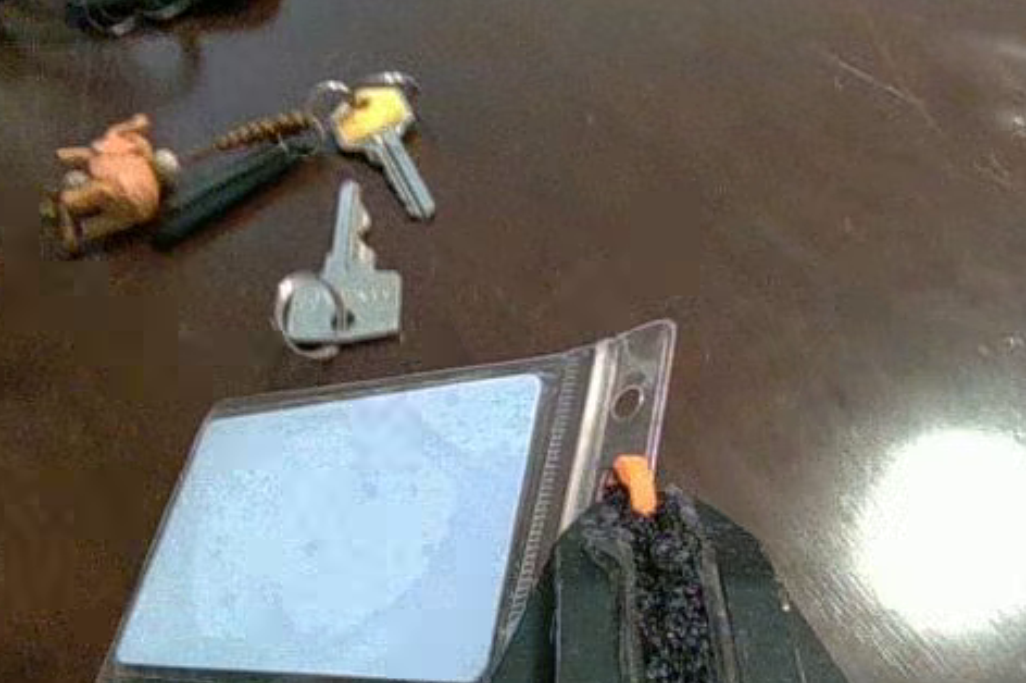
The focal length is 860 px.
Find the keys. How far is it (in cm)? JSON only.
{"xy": [348, 218], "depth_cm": 22.7}
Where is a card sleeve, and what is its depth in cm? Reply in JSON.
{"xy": [377, 536], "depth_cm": 13.9}
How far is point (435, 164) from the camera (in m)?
0.233
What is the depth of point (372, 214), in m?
0.229
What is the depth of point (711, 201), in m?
0.209
